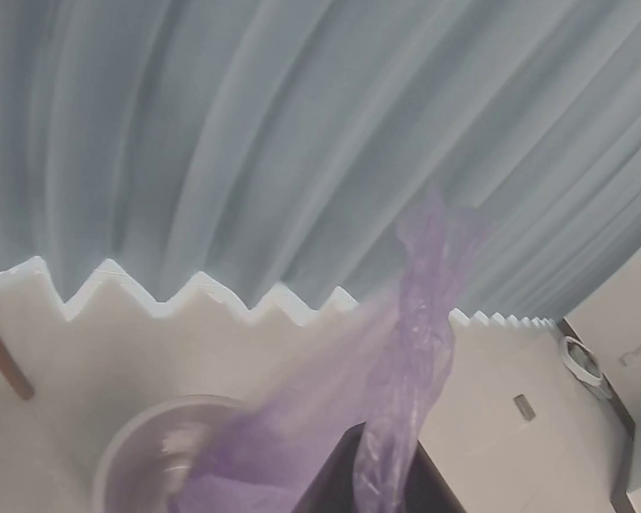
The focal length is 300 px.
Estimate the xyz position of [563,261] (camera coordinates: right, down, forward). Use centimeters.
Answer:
(109.9, 1.2, 109.8)

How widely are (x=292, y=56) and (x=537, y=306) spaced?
1.685 meters

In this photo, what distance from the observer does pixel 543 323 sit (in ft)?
5.617

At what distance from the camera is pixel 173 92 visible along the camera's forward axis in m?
0.381

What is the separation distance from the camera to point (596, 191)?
78.6 cm

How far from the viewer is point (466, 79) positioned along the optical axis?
0.438 m

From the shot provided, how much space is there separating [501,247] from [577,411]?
1.150 meters

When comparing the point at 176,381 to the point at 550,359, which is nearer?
the point at 176,381

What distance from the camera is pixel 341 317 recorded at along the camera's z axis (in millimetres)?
840

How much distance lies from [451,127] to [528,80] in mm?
251

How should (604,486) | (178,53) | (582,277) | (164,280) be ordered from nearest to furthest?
1. (178,53)
2. (164,280)
3. (604,486)
4. (582,277)

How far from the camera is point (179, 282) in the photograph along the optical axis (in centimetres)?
61.2

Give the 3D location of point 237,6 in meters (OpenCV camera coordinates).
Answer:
(-0.112, -0.301, 0.303)

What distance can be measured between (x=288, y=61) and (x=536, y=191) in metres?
0.725

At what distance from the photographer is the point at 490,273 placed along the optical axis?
3.262 feet

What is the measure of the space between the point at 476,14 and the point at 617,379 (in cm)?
252.7

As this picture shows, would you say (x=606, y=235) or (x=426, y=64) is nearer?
(x=426, y=64)

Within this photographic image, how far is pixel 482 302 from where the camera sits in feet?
3.766

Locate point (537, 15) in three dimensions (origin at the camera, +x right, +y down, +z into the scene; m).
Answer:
(0.345, -0.420, 0.342)

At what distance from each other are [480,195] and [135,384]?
809 millimetres

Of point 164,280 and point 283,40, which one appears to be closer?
point 283,40

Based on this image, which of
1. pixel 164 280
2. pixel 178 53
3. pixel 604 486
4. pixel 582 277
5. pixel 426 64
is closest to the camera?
pixel 178 53

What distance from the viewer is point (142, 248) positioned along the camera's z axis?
0.540 meters
